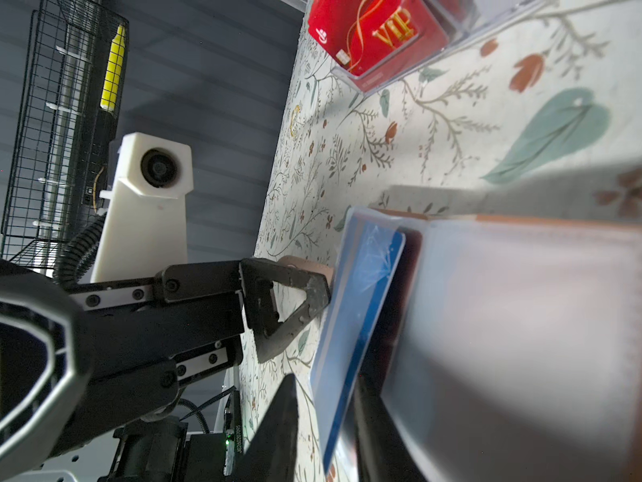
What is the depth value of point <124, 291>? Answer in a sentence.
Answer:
The depth is 153 mm.
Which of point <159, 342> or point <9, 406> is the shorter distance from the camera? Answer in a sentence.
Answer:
Point <9, 406> is the nearer one.
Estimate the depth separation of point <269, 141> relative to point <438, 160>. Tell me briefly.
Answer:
About 506 mm.
